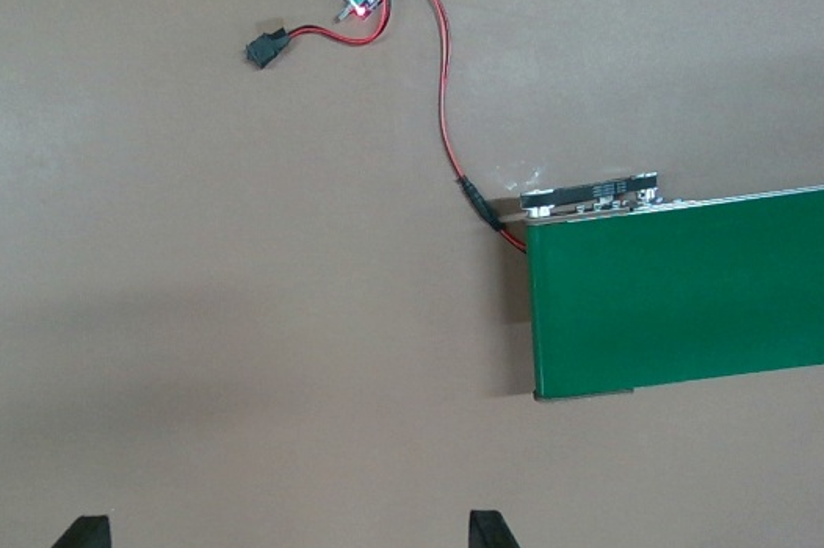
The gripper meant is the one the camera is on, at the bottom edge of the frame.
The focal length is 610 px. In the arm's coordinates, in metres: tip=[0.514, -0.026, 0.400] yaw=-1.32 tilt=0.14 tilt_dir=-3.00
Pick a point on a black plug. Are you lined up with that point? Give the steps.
Black plug: pixel (262, 49)
Going straight down, the gripper lands at: (327, 264)
Gap right in the picture ≈ -0.052 m
Gap up in the picture ≈ 0.187 m
Picture right, in the arm's axes = (cos(yaw), sin(yaw)) = (cos(-1.32), sin(-1.32)) = (0.248, -0.969)
Picture up, in the arm's axes = (-sin(yaw), cos(yaw)) = (0.969, 0.248)
Move = gap right × picture right + gap up × picture up = -0.052 × (0.248, -0.969) + 0.187 × (0.969, 0.248) = (0.168, 0.097) m
New position = tip + move = (0.514, -0.026) + (0.168, 0.097) = (0.682, 0.071) m
Length of the move = √(0.168² + 0.097²) = 0.194 m
Lined up (within 0.02 m)? 0.194 ≥ 0.02, so no
